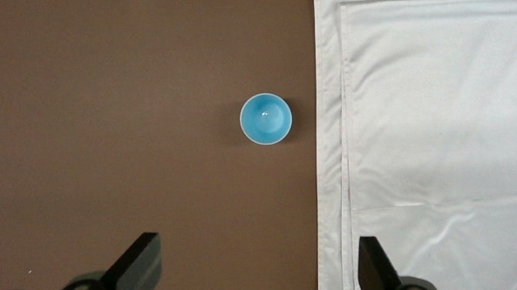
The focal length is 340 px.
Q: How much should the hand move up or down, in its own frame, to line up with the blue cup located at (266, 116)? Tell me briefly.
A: Go 39 mm up.
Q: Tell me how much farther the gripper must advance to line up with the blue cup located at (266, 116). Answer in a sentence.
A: Along where the gripper points, the separation between its tips and the blue cup located at (266, 116) is 419 mm.
